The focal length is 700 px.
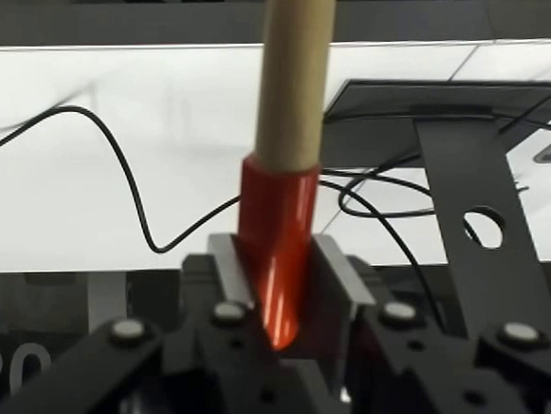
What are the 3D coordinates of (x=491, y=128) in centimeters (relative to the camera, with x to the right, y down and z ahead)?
(20.2, -7.5, 71.7)

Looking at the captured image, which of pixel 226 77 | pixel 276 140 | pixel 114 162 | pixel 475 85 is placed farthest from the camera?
pixel 114 162

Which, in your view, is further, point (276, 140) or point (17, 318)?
point (17, 318)

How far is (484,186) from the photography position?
27.07 inches

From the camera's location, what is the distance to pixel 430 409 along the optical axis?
0.346 feet

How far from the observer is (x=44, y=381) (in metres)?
0.102

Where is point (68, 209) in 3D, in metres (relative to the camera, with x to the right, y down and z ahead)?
(-0.269, 0.003, 0.881)

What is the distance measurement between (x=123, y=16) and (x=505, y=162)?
383 mm

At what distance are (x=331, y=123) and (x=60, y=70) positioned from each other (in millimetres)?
274

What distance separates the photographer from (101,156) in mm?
737

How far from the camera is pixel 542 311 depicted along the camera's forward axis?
2.115ft

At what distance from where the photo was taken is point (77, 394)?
99mm

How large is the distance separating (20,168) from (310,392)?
709 millimetres

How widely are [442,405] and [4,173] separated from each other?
28.78 inches

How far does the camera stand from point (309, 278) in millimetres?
168

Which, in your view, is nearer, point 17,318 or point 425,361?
point 425,361

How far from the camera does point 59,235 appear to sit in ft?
3.201
